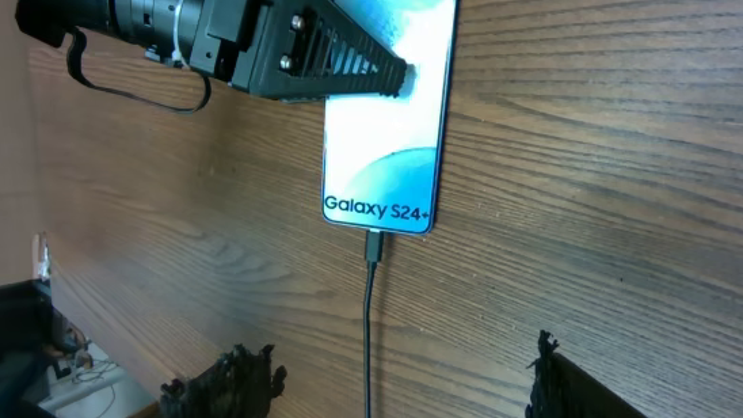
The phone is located 20.9 centimetres from the end effector's fingertips.
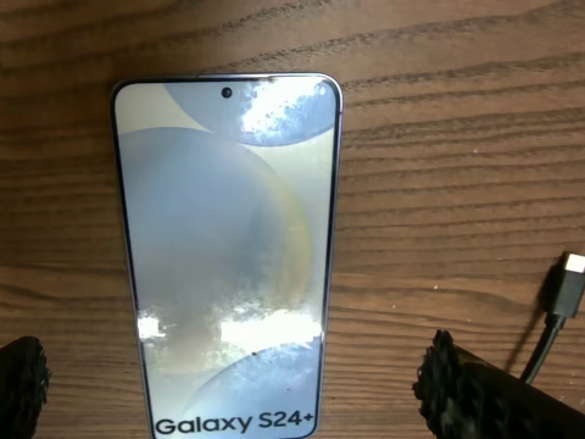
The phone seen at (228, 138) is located 7.6 centimetres from the end effector's fingertips.
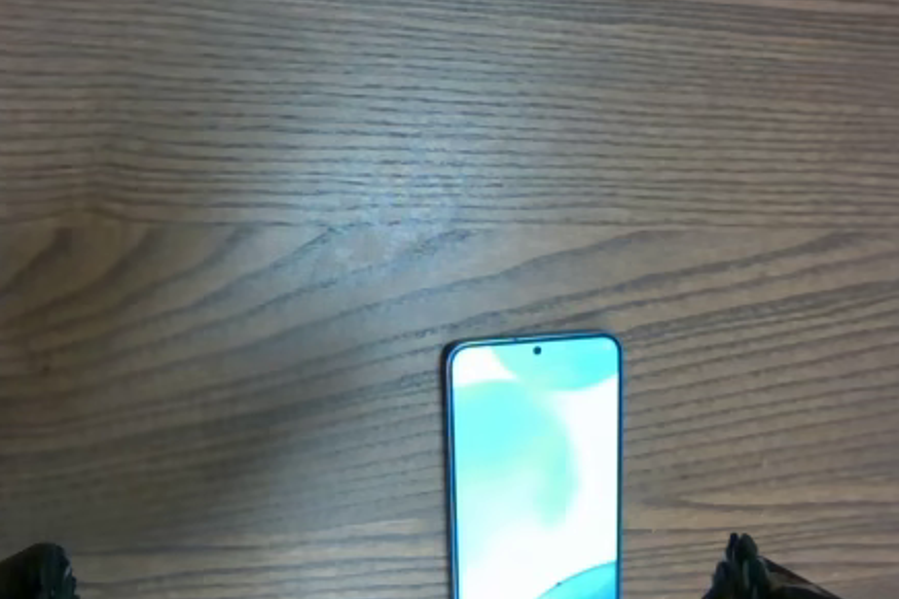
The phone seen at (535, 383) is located 18.5 centimetres from the end effector's fingertips.
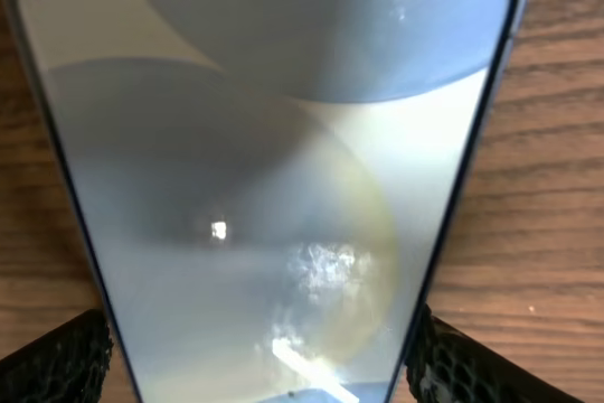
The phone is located 5.6 centimetres from the end effector's fingertips.
